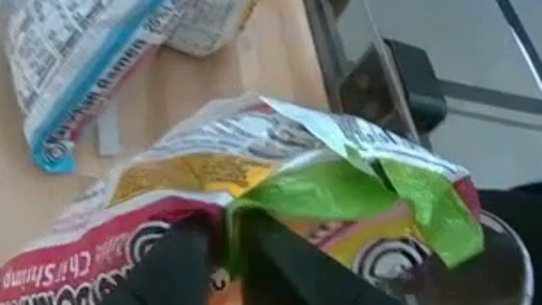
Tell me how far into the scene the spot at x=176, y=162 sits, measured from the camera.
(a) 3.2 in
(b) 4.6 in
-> (b)
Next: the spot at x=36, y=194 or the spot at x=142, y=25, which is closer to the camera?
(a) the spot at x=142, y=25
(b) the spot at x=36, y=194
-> (a)
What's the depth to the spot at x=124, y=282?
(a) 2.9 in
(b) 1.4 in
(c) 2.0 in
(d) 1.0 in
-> (a)
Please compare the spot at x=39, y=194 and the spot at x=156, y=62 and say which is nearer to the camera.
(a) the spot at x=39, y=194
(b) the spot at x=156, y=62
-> (a)
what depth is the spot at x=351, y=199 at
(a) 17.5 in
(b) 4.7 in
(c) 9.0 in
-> (b)
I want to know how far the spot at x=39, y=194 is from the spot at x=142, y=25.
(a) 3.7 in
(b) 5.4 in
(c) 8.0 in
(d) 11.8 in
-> (a)
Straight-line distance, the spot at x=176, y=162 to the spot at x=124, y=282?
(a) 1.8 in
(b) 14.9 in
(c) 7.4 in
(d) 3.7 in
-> (a)
